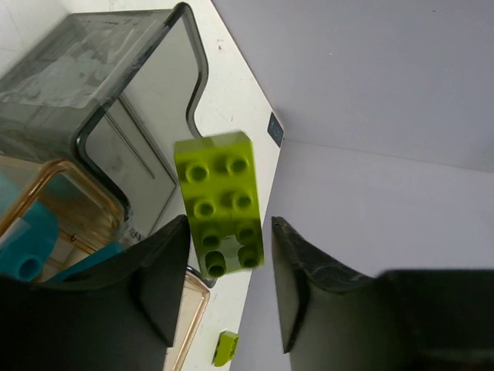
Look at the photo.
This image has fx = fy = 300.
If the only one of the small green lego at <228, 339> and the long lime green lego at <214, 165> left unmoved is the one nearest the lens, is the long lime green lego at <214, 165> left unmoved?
yes
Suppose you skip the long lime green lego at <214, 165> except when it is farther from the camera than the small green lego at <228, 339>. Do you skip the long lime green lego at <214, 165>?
yes
